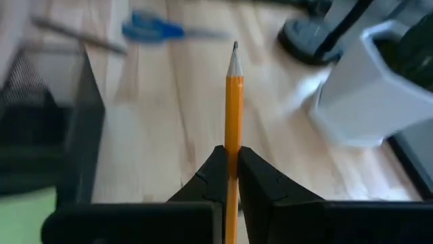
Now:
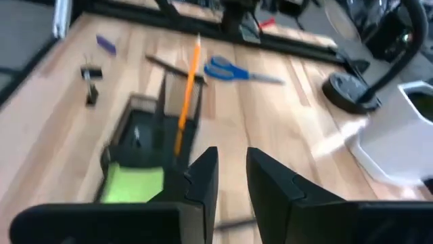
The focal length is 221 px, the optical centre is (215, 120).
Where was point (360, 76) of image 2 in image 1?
[322, 17]
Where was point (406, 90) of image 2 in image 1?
[371, 34]
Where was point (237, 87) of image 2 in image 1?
[169, 49]
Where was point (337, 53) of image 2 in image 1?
out of view
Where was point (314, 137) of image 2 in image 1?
[266, 103]
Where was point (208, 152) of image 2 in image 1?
on the gripper
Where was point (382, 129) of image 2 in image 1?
[342, 87]
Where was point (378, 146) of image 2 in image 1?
[337, 107]
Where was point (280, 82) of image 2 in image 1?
[225, 36]
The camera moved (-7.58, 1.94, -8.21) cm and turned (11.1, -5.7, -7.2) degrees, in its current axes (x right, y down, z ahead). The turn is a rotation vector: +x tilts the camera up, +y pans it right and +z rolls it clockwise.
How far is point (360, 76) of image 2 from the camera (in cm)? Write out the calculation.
Same point in image 1: (322, 17)
Lens distortion: small
Corrected for the turn = (322, 17) rotated by (-11.1, 5.7, 7.2) degrees = (352, 76)
Disparity in x = 352 − 360 = -8 px, too small to triangulate
Estimated depth ≈ 60.2 cm
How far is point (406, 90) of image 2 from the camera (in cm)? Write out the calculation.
Same point in image 1: (371, 34)
Lens distortion: small
Corrected for the turn = (371, 34) rotated by (-11.1, 5.7, 7.2) degrees = (405, 97)
Disparity in y = 97 − 90 = 7 px, too small to triangulate
Estimated depth ≈ 35.5 cm
